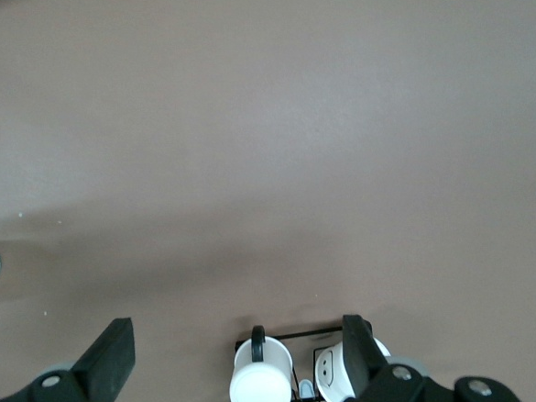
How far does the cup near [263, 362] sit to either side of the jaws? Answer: right 0.6 inches
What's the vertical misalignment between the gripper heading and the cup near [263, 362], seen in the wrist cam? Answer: down 8.5 inches
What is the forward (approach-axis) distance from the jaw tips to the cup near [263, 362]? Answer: roughly 12.3 inches
